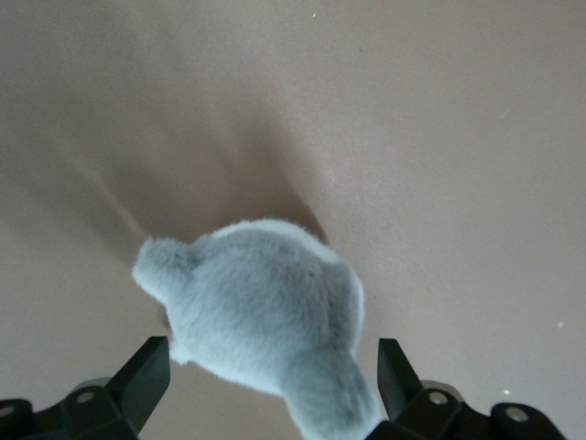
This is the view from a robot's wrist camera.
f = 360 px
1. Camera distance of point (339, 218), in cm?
19.1 centimetres, roughly.
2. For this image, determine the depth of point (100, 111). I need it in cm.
Maybe 15.2 centimetres.
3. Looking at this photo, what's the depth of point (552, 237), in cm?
The depth is 21.8 centimetres.
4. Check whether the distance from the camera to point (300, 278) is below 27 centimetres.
yes
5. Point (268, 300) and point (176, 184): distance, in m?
That's roughly 0.073 metres.
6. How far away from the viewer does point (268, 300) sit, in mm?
142 millimetres, roughly.
